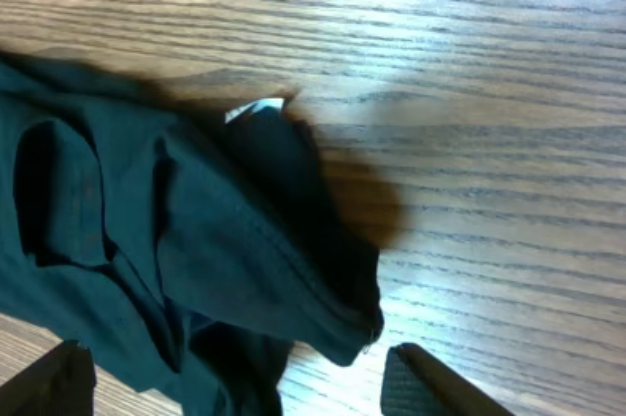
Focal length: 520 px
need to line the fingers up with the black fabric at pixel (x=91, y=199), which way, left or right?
The answer is left.
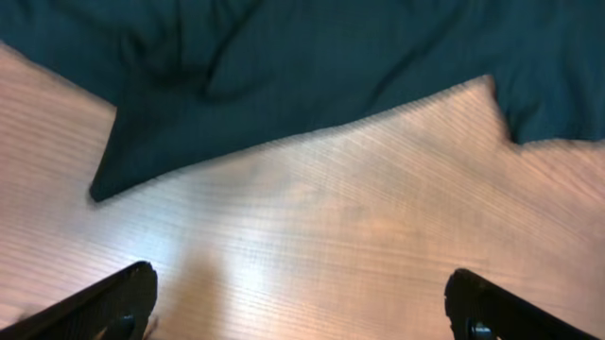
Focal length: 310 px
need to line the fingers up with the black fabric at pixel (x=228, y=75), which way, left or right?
The answer is left.
